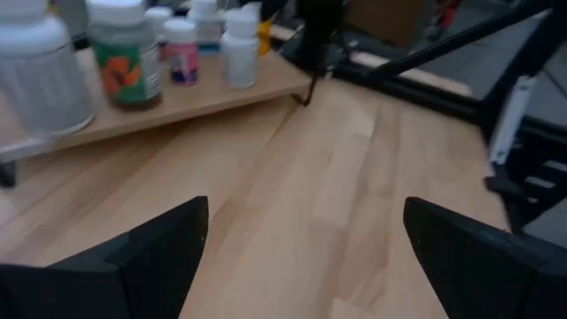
Should a rope on the cap at (180, 31) be pulled rightwards to centre it in the frame?
a) no b) yes
b
Because of the cap at (180, 31), which side of the frame is the risky lane, left or right?
a) left b) right
a
